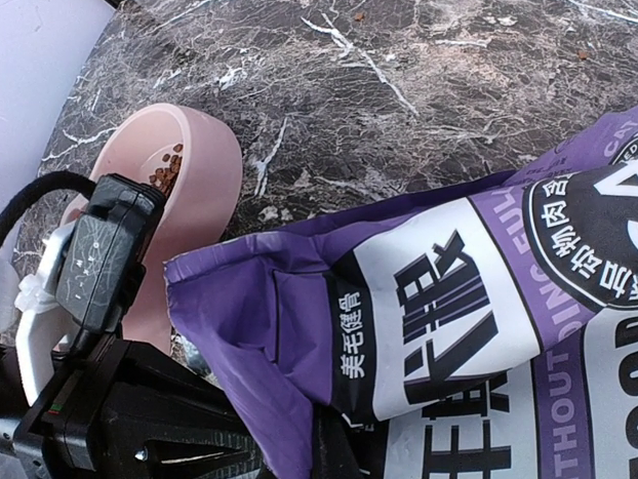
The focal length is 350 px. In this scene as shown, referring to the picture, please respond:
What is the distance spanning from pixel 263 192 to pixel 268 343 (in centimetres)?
18.4

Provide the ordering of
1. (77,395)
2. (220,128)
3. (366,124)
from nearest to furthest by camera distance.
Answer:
(77,395) → (366,124) → (220,128)

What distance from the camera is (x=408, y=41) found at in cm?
25.3

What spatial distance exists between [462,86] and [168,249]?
0.823 ft

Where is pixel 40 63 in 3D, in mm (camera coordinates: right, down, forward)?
(-495, -316, 434)

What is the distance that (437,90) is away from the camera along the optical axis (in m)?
0.24

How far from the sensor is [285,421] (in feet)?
0.25

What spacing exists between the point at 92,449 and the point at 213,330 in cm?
6.6

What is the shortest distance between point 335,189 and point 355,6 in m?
0.19

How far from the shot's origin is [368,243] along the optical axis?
0.387ft

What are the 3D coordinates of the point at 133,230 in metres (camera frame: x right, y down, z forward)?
(-0.057, -0.003, 0.098)

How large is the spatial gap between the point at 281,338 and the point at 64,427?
8.2cm

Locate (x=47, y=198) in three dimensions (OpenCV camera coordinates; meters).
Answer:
(-0.405, -0.061, 0.415)

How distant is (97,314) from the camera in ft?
0.33

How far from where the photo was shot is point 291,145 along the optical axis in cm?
26.9

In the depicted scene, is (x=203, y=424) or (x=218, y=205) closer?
(x=203, y=424)

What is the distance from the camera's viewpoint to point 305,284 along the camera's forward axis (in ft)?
0.40

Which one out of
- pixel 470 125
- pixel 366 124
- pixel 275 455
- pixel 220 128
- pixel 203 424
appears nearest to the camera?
pixel 275 455

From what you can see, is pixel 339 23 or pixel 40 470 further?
pixel 339 23

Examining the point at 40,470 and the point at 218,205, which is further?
the point at 218,205

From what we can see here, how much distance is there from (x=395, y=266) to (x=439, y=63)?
0.21 metres

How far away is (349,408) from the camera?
9.5 cm

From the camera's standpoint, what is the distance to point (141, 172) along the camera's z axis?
12.44 inches
